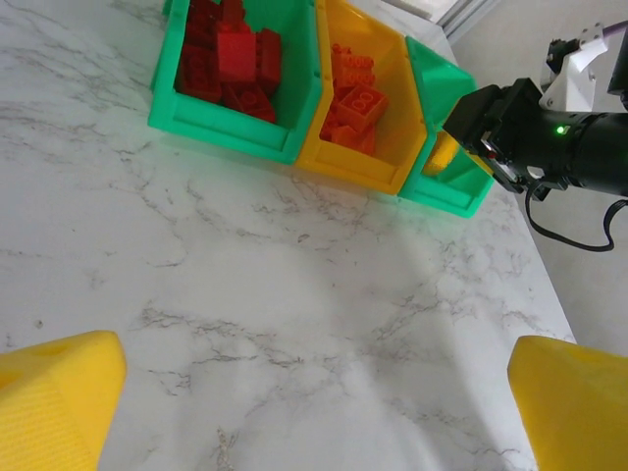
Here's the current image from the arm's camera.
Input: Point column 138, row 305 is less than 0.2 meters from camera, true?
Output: No
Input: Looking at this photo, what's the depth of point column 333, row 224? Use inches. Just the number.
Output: 14.6
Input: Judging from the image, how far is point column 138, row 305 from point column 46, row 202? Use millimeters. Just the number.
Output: 88
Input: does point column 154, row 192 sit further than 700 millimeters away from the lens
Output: No
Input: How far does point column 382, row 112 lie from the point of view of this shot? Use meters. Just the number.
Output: 0.416
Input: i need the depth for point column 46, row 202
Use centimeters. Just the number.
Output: 24.5
